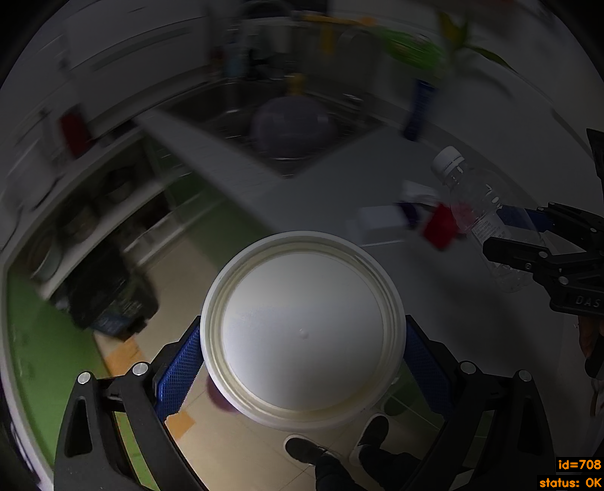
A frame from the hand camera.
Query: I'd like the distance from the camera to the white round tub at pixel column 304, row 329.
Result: 102 mm
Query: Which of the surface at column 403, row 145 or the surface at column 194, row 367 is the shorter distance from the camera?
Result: The surface at column 194, row 367
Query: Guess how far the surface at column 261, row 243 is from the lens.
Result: 111 mm
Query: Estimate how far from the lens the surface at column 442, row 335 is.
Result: 266 mm
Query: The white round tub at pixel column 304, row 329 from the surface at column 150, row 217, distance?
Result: 1437 mm
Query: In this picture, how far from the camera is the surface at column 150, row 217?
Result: 1163 mm
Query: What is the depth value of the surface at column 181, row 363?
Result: 77 mm
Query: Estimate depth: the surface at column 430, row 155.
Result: 502 mm
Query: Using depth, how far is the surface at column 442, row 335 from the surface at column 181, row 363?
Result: 313 mm
